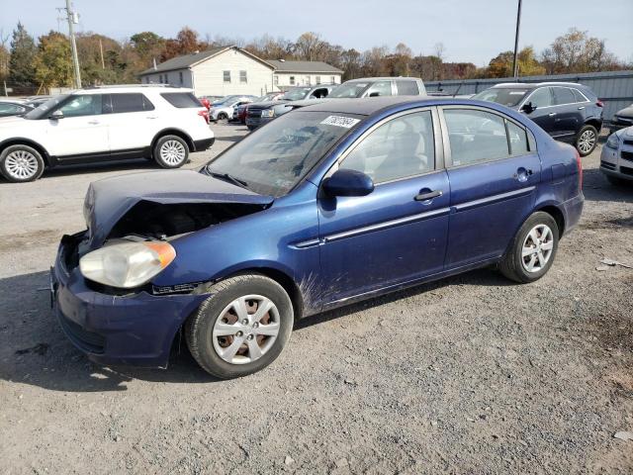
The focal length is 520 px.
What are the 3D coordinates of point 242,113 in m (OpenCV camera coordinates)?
(-3.73, -6.29, 26.42)

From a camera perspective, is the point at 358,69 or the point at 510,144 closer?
the point at 510,144

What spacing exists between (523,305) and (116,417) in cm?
320

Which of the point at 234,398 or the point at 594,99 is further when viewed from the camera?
the point at 594,99

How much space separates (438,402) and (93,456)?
189 cm

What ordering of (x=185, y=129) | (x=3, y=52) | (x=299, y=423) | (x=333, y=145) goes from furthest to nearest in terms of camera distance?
1. (x=3, y=52)
2. (x=185, y=129)
3. (x=333, y=145)
4. (x=299, y=423)

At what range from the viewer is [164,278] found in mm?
2945

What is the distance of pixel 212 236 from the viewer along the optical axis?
309cm

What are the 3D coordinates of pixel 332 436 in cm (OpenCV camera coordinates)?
(9, 105, 276)

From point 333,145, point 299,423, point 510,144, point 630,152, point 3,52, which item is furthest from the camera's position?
point 3,52

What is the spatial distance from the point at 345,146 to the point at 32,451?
2570mm

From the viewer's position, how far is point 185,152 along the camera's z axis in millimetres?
11773

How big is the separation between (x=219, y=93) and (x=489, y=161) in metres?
56.4

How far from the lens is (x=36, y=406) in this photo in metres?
3.04

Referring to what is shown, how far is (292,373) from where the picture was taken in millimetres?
3371

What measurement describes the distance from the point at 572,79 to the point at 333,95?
12.3 metres

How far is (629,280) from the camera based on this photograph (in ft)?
15.9

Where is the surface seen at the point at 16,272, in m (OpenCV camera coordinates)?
(-2.93, 0.34, 5.10)

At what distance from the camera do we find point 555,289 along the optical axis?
4.64 meters

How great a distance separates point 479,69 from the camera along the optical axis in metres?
58.7

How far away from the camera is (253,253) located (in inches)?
124

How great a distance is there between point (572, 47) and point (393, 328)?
60.0 metres

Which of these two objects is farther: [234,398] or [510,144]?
[510,144]
